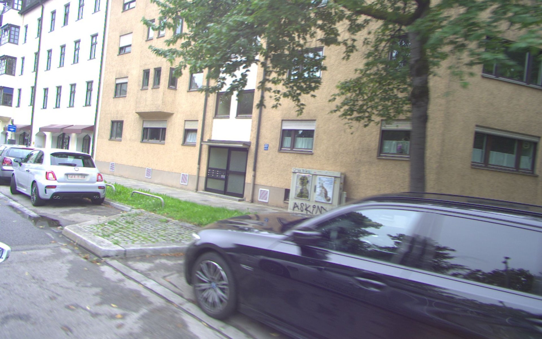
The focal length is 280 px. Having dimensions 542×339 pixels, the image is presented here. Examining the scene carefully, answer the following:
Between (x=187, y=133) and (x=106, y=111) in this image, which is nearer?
(x=187, y=133)

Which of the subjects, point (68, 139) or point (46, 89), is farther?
point (46, 89)

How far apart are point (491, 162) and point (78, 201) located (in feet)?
42.7

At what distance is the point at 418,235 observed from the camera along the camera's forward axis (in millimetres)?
3240

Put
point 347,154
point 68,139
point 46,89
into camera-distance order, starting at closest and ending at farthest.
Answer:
point 347,154 < point 68,139 < point 46,89

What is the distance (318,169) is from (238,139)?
449cm

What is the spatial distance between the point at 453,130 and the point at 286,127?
581 cm

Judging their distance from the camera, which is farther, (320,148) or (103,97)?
(103,97)

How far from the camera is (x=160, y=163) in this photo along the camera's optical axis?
15806mm

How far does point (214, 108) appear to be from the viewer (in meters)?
13.9

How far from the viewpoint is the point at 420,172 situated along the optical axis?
183 inches

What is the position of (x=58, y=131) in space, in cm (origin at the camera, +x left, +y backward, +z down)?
(1651, -2149, -336)

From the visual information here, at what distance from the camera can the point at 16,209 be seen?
830 centimetres

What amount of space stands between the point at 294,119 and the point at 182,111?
6953 millimetres

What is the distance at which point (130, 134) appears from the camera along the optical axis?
690 inches

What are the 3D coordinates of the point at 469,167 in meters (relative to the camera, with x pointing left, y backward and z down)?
(-6.18, -8.73, -0.28)

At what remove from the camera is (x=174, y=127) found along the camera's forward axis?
50.1 ft

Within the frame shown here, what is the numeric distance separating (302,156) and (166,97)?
8766 millimetres

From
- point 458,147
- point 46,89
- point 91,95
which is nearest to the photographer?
point 458,147

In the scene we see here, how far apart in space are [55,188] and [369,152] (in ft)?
30.6

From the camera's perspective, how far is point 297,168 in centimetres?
1052

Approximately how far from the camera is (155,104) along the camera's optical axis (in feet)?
50.7

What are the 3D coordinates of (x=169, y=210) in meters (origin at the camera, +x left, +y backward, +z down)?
(2.82, -7.65, 0.87)
